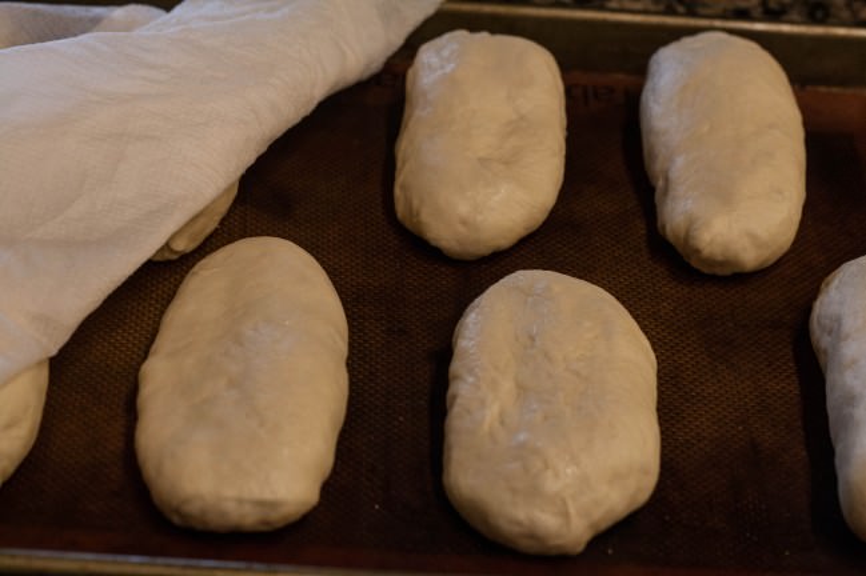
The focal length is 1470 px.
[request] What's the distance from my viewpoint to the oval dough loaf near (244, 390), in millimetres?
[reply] 595 mm
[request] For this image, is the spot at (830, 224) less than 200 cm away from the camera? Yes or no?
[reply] yes
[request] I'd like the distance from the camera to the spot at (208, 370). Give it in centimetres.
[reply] 61 cm
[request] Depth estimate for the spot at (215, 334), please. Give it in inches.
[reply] 24 in
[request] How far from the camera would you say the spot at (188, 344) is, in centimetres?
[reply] 62 cm
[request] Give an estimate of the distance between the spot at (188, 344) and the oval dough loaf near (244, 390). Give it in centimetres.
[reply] 4 cm
